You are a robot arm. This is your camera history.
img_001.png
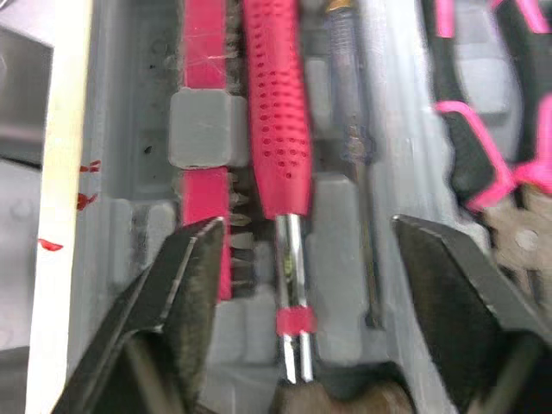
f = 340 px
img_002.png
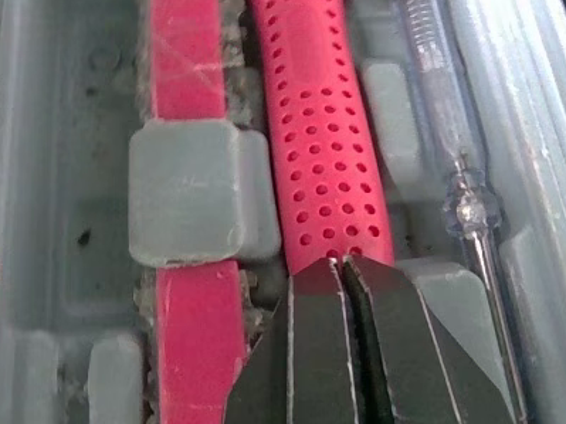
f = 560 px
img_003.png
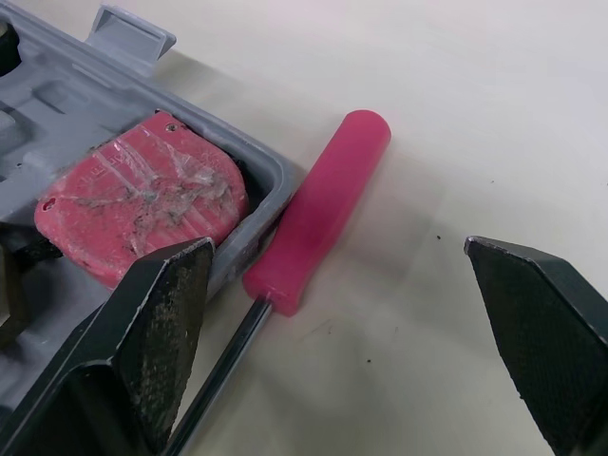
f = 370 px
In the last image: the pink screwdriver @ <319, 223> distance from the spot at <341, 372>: 1.9 in
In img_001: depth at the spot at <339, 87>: 5.4 in
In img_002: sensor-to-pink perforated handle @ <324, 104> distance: 4.6 in
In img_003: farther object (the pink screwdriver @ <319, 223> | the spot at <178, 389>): The pink screwdriver @ <319, 223>
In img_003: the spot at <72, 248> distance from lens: 4.2 in
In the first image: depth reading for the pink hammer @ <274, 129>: 4.9 in
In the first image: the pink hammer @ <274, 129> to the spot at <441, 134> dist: 2.4 in
